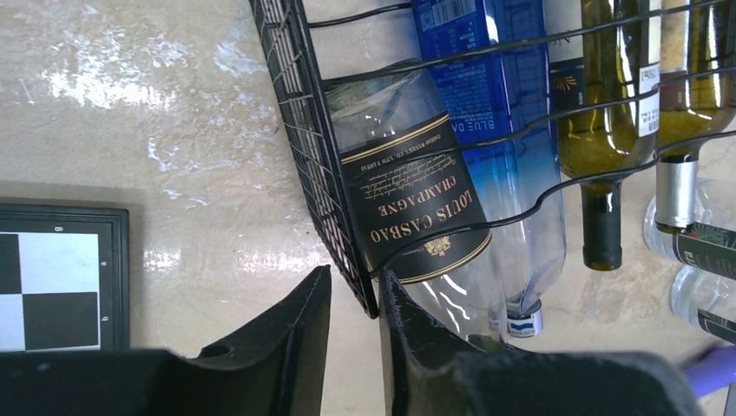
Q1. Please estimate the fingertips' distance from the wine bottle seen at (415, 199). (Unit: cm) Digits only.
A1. 5.9

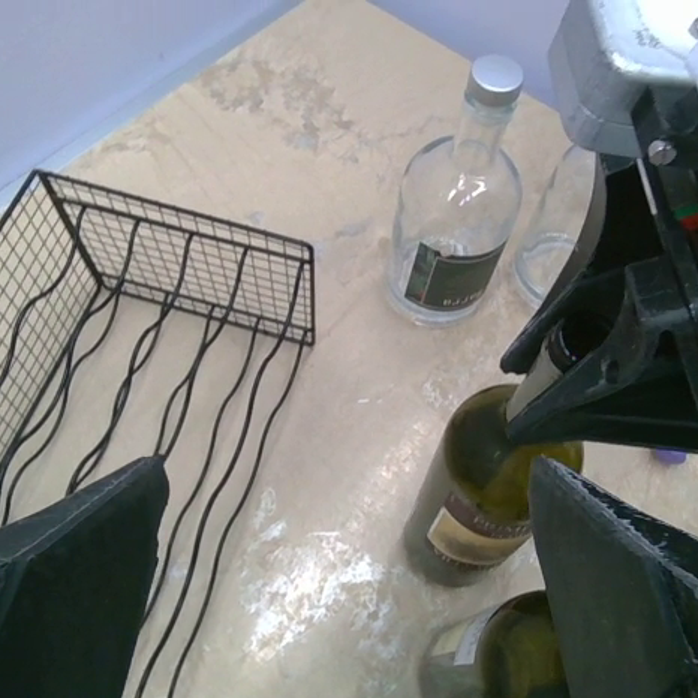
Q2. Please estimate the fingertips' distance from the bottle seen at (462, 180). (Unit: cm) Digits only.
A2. 34.8

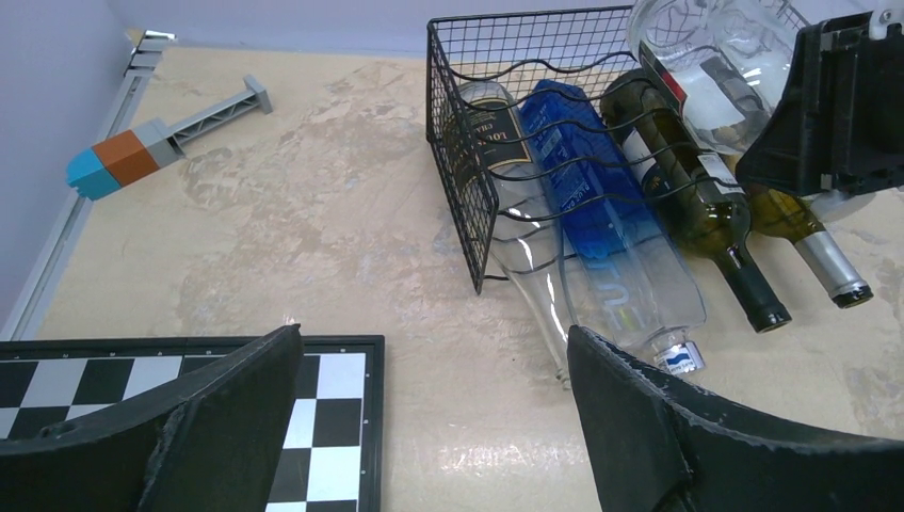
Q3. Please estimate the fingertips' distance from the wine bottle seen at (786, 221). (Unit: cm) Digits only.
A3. 43.3

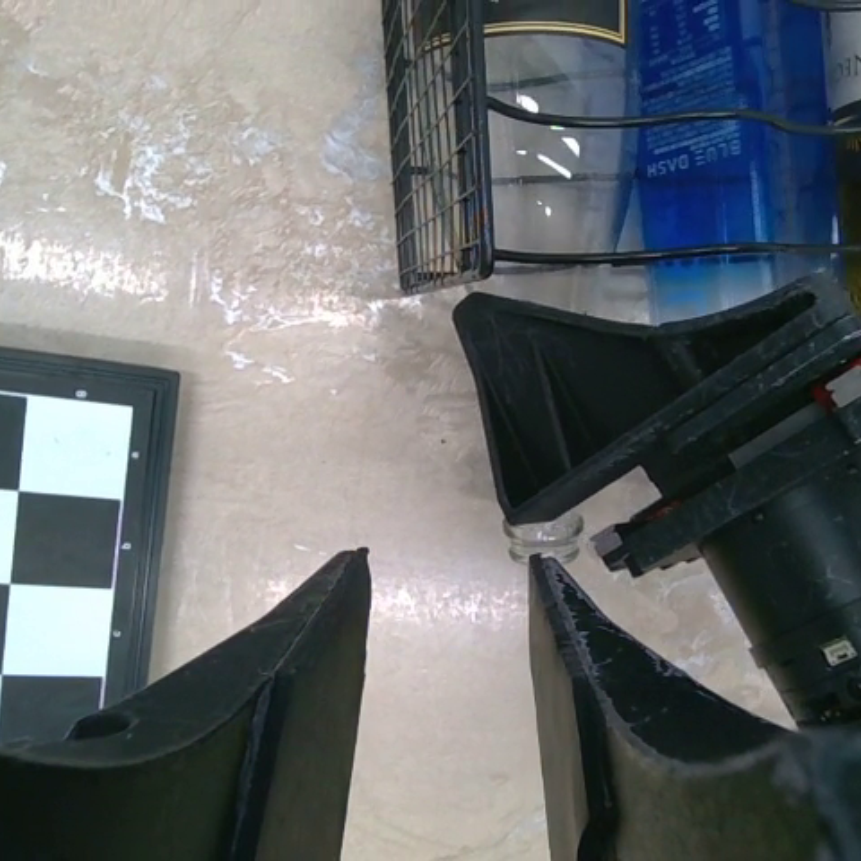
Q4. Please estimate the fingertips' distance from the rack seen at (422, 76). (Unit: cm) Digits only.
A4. 18.3

